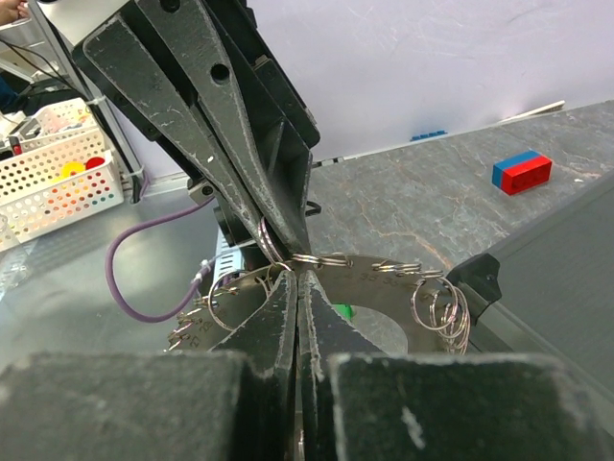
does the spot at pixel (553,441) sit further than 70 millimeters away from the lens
Nope.
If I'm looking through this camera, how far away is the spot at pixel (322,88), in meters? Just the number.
0.725
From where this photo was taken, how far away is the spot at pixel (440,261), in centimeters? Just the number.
50.2
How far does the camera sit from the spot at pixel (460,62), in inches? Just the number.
28.2
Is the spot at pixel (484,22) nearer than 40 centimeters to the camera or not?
Nope.
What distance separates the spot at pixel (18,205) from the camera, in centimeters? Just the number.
67.8
